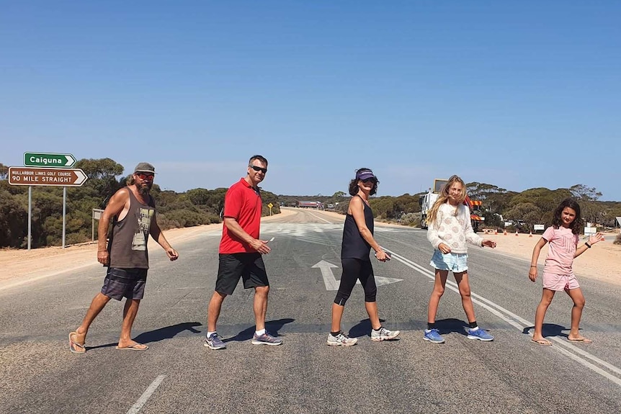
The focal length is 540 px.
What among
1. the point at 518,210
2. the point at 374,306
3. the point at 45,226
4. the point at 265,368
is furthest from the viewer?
the point at 518,210

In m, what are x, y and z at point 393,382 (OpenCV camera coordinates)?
(0.72, 1.52, 4.71)

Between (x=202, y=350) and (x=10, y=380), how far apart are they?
1.77 m

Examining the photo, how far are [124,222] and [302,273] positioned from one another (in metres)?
6.81

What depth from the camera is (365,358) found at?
5461 millimetres

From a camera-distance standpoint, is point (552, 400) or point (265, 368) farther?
point (265, 368)

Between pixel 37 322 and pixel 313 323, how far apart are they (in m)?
3.61

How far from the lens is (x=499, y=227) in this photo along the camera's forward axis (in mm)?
48031

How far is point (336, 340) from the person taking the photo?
5879 millimetres

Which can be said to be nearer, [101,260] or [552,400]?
[552,400]

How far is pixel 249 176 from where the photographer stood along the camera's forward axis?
5.95 m

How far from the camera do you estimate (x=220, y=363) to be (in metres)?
5.25

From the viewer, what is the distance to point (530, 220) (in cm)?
4847

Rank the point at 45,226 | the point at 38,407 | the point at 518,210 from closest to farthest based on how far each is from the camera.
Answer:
the point at 38,407 < the point at 45,226 < the point at 518,210

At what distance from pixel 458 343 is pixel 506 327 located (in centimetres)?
116

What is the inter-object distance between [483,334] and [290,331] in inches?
88.0

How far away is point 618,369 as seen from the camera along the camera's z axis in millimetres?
5227

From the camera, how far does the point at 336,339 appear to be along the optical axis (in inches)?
232

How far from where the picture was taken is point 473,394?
14.6 ft

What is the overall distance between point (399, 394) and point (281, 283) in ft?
20.5

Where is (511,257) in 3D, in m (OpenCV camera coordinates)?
(6.98, 1.75, 18.89)

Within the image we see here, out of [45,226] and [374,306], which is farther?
[45,226]

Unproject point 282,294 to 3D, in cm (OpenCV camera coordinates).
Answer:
(-48, 148, 928)
